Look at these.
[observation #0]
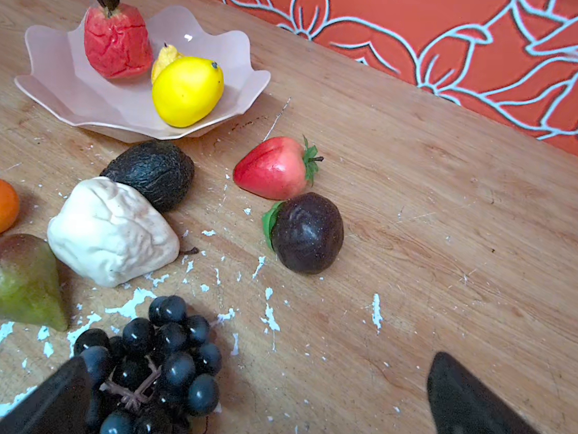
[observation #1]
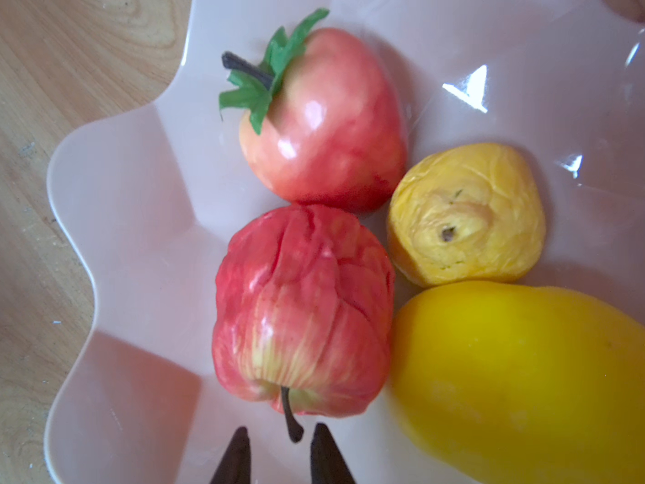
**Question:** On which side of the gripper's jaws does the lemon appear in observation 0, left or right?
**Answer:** left

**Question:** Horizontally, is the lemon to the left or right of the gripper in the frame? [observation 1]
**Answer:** right

